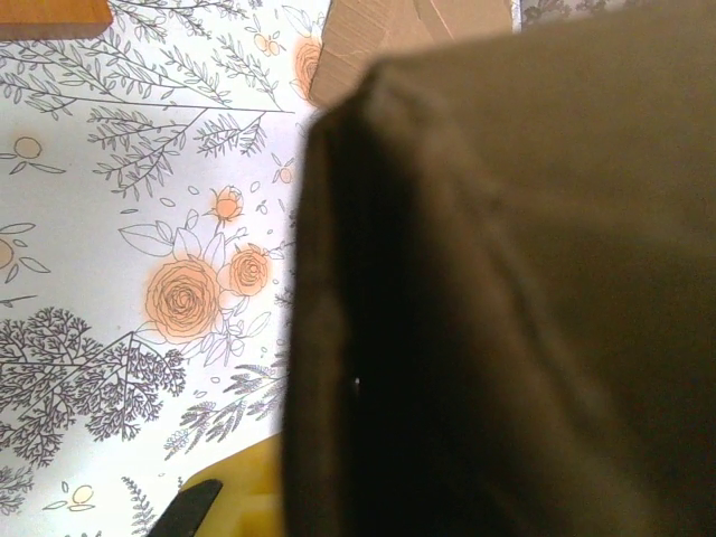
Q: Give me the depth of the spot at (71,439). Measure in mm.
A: It's roughly 175 mm from the lens.
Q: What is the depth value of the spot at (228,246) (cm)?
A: Estimated at 23.5 cm.
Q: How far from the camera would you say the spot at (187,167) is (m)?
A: Looks like 0.216 m.
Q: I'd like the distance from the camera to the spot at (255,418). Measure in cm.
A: Approximately 25.0 cm.
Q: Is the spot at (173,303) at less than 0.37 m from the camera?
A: Yes
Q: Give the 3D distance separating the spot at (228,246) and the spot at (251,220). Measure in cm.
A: roughly 2.2 cm
